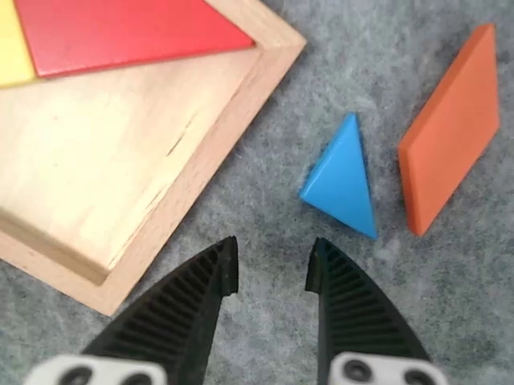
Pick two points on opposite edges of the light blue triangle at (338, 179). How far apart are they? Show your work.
Real size: about 2.3 cm
Edges: (303, 185), (366, 175)
Size in the image = sqrt((366 - 303)^2 + (185 - 175)^2) = 64 px
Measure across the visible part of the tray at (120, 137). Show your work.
Real size: about 6.0 cm
Edges: (57, 78), (206, 184)
Size in the image = sqrt((206 - 57)^2 + (184 - 78)^2) = 183 px
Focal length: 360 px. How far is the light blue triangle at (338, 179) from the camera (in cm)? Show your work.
Depth = focal length * real size / size in the image = 360 * 2.3 / 64 = 12.9 cm
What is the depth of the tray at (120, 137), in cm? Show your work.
Depth = focal length * real size / size in the image = 360 * 6.0 / 183 = 11.8 cm
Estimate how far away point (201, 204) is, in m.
0.136
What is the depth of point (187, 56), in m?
0.118
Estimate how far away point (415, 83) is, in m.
0.129
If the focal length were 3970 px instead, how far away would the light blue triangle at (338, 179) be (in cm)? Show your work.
Depth = focal length * real size / size in the image = 3970 * 2.3 / 64 = 142.7 cm
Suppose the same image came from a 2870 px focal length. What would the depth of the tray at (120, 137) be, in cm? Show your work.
Depth = focal length * real size / size in the image = 2870 * 6.0 / 183 = 94.1 cm
